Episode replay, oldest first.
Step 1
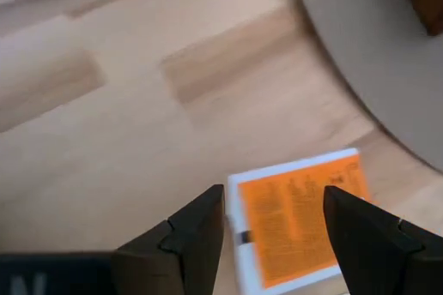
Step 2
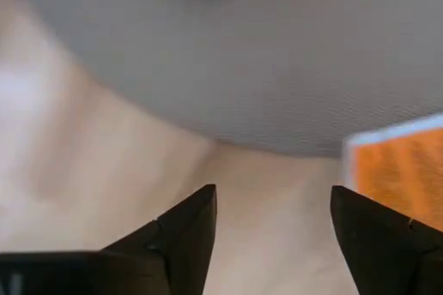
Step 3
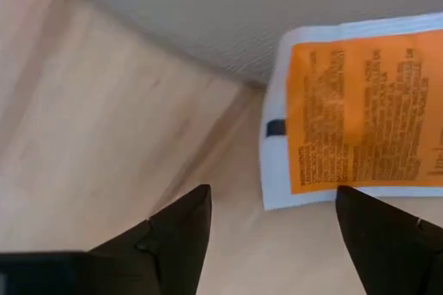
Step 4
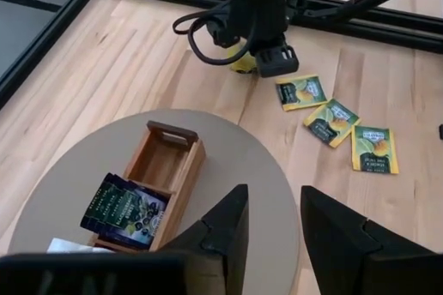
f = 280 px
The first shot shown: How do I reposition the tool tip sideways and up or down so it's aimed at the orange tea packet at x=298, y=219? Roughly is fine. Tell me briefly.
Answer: Roughly 16 millimeters to the right and 32 millimeters down.
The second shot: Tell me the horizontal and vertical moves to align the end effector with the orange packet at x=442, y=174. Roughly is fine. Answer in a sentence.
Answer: That's 70 millimeters to the right and 7 millimeters up.
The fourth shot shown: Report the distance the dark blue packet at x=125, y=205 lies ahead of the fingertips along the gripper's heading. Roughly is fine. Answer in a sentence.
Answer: I'd say 189 millimeters.
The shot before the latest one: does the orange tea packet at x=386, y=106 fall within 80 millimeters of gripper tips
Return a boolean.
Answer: true
